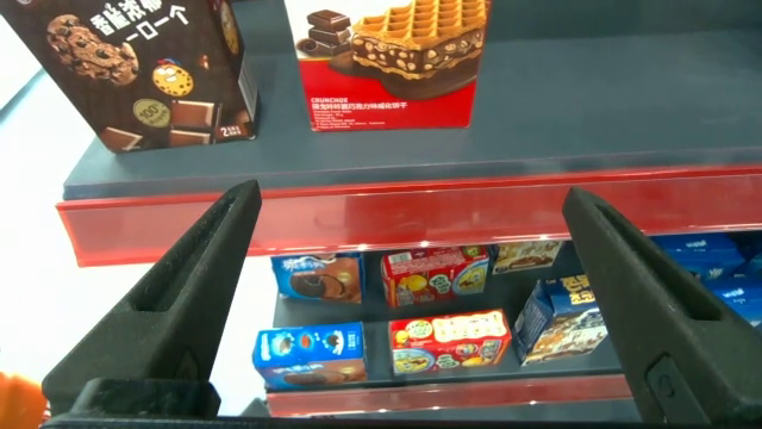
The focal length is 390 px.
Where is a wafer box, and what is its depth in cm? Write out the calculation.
Pixel: (389, 53)
Edge pixels: (299, 65), (479, 65)
Apparent size = 479 - 299 = 180 px
True size: about 8.8 cm
Depth = focal length * true size / apparent size = 390 * 8.8 / 180 = 19.1 cm
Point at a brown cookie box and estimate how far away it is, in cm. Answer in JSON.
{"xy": [104, 43], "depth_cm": 17.2}
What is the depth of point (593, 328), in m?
0.425
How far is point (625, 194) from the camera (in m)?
0.207
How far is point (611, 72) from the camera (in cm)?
25.8
